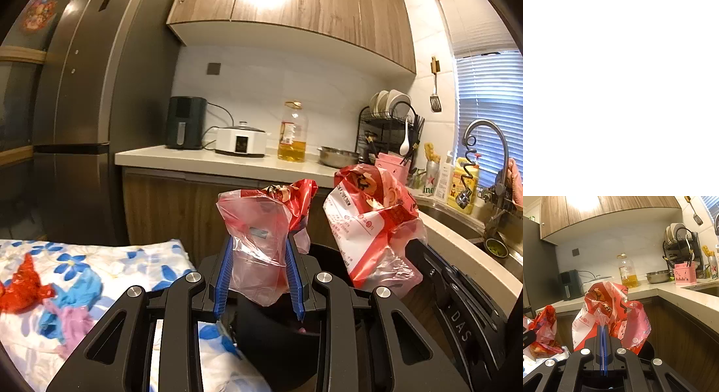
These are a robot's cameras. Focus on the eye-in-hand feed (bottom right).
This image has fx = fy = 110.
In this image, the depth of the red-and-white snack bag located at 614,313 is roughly 6.0 in.
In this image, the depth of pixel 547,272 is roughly 41.2 in.
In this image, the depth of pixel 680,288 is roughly 22.2 in.
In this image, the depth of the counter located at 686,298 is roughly 13.1 in.
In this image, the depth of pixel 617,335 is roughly 5.5 in.
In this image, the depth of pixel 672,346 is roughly 23.2 in.
